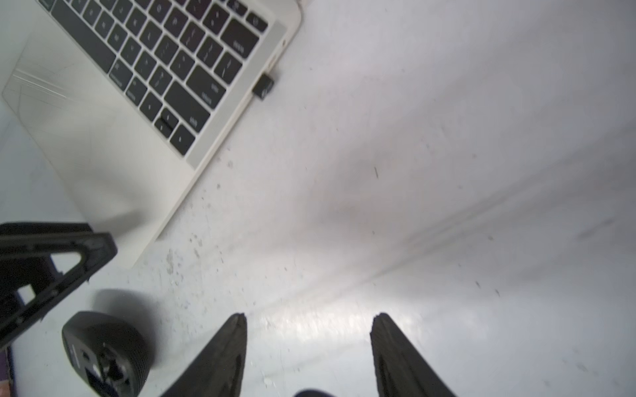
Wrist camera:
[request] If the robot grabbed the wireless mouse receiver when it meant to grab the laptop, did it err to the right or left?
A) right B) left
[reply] A)
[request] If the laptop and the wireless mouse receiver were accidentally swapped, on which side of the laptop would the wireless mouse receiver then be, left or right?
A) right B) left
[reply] B)
